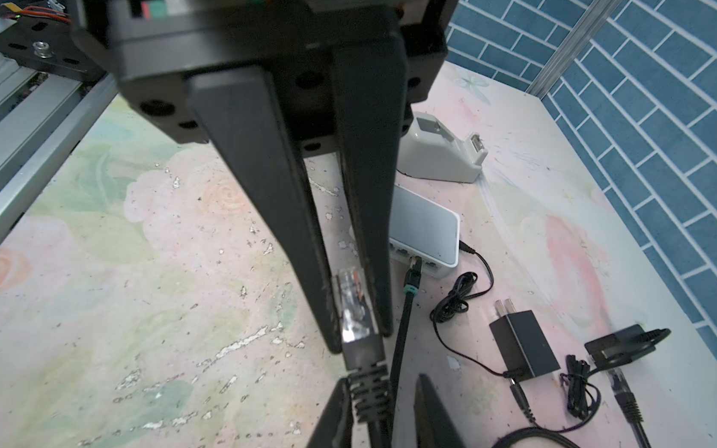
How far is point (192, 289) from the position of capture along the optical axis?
20.7cm

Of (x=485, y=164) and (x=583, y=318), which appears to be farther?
(x=485, y=164)

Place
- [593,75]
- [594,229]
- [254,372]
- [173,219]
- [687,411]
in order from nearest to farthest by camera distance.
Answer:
[254,372]
[173,219]
[687,411]
[594,229]
[593,75]

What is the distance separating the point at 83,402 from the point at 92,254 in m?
0.085

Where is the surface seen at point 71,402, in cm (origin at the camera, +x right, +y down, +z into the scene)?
(-14.8, 8.6, 16.0)

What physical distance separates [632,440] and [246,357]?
33.9 cm

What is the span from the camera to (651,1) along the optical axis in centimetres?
50.3

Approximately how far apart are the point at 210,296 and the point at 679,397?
474mm

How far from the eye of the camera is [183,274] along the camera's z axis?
0.692 feet

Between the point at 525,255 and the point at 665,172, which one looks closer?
the point at 525,255

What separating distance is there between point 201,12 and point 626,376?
1.403ft

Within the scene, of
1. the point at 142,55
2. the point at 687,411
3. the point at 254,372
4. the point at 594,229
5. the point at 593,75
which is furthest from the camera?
the point at 593,75

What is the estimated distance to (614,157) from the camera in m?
0.528

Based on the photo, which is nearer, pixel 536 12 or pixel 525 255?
pixel 525 255

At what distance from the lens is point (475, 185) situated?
1.259 feet

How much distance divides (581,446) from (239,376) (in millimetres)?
275

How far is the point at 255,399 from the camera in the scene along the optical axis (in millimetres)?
182

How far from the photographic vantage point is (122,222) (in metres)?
0.219

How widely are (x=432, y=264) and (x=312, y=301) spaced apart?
20.0cm

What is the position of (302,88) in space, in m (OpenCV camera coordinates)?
(-0.016, -0.038, 0.088)

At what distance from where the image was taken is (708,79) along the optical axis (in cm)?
40.9

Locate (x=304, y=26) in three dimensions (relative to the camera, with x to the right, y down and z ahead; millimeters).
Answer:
(-13, -45, 72)

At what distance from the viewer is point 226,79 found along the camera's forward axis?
69mm
